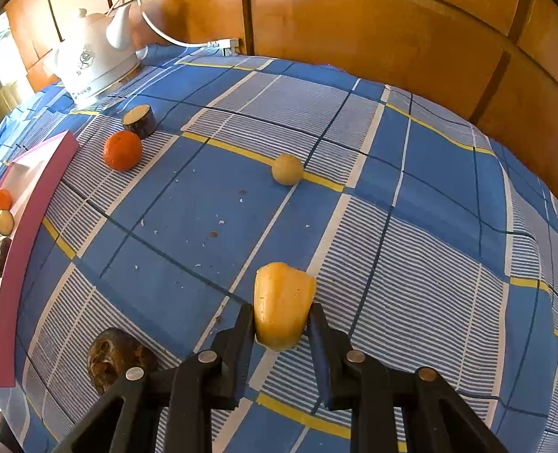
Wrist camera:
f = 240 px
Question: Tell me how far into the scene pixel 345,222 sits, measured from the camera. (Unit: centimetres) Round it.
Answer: About 17 cm.

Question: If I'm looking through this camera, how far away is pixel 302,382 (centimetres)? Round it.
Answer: About 12 cm.

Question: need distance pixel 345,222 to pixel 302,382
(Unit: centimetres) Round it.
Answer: About 11 cm.

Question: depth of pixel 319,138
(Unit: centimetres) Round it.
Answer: About 21 cm.

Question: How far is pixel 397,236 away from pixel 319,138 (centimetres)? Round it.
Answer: About 11 cm.

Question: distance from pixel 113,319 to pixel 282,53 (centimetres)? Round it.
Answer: About 42 cm.

